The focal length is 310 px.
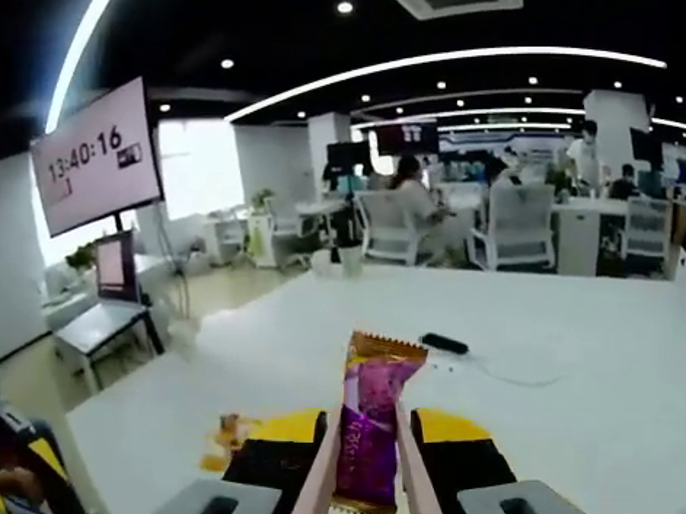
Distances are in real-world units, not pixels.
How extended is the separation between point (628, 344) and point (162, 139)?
5648 mm

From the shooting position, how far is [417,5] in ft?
5.79

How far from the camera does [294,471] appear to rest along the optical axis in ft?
0.21

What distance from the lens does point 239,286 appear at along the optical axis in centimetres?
364.2

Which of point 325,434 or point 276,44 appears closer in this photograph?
point 325,434

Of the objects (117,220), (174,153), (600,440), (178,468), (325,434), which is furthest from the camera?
(174,153)

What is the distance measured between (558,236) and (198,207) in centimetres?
512.9

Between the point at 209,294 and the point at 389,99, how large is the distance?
476.6cm

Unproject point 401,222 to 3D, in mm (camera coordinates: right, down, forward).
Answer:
(416, -253, 2180)

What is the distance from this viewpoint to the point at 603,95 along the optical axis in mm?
3129

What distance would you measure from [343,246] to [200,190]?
4.66m

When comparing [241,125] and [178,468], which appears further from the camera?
[241,125]

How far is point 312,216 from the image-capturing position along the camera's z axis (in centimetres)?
410.3

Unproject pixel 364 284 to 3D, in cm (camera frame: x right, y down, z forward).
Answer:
(7.6, 9.7, 107.6)

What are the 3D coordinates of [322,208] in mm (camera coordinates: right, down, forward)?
(-261, -608, 3873)

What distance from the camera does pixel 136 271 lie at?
2.564ft

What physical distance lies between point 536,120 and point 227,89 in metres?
5.71

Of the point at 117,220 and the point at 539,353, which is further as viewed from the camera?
the point at 117,220

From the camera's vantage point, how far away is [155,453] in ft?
1.28

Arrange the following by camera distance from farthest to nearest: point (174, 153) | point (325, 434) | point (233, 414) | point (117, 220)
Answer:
point (174, 153) → point (117, 220) → point (233, 414) → point (325, 434)

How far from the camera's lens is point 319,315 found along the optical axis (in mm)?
884

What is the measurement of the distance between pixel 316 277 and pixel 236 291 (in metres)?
2.51

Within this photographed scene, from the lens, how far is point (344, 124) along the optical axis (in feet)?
20.27
